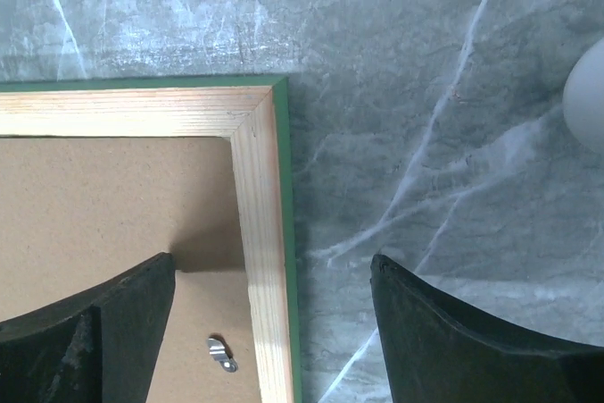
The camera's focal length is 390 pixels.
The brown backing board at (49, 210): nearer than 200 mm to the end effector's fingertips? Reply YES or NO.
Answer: YES.
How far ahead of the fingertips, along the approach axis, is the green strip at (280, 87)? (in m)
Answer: 0.025 m.
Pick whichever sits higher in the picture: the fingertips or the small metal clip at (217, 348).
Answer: The fingertips.
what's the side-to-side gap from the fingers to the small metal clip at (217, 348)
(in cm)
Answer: Left: 2.5 cm.
